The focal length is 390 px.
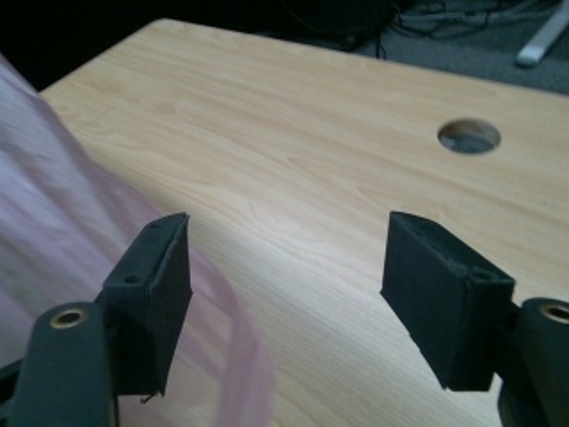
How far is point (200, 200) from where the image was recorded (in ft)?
1.140

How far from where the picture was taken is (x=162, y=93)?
1.587 feet

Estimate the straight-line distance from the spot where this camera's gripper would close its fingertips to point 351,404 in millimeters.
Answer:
154

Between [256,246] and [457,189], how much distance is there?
16.3 centimetres

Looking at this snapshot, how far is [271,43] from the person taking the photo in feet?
1.712

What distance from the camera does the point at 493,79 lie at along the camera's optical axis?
4.786 feet

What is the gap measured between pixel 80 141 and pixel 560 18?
184.7 centimetres

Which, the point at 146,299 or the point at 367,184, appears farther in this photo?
the point at 367,184

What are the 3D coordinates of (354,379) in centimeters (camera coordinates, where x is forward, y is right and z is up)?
(23.0, 4.1, -9.8)

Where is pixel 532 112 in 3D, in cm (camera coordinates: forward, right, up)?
(35.7, 21.8, 8.9)

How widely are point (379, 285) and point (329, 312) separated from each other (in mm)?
39

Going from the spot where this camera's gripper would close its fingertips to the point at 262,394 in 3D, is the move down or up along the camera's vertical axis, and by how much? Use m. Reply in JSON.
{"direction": "down", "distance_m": 0.102}

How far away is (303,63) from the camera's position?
0.476 metres

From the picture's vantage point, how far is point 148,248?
8.0 cm

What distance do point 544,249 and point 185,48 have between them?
1.652 feet

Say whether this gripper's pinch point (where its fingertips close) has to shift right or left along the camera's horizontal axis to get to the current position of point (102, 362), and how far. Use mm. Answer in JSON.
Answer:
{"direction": "left", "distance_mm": 26}

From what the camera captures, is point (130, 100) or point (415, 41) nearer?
point (130, 100)

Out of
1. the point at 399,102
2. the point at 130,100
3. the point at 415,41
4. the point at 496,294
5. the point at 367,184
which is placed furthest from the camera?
the point at 415,41

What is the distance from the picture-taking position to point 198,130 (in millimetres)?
418

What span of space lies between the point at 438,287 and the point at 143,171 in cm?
35.8

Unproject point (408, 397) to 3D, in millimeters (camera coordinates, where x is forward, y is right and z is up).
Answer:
(221, 68, -103)

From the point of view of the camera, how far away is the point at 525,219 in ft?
0.938

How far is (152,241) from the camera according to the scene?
0.275 feet

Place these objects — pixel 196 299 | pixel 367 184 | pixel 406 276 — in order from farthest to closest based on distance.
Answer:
pixel 367 184 > pixel 196 299 > pixel 406 276

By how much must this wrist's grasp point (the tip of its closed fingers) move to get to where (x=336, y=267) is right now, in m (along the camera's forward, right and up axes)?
(0.169, 0.037, -0.032)

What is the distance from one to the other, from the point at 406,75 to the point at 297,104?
12.0 cm

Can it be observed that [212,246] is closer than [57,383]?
No
